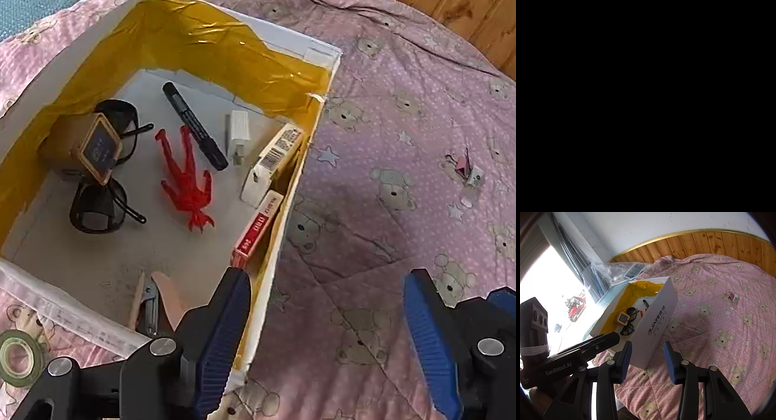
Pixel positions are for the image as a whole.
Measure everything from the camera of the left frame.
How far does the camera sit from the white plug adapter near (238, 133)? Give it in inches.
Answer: 14.3 inches
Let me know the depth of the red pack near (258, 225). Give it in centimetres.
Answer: 30.4 centimetres
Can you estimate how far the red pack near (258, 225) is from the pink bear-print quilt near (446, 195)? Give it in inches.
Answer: 10.3 inches
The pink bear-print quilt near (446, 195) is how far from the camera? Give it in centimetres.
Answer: 41.7 centimetres
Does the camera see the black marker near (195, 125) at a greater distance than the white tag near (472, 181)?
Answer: nope
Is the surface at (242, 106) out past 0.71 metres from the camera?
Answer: nope
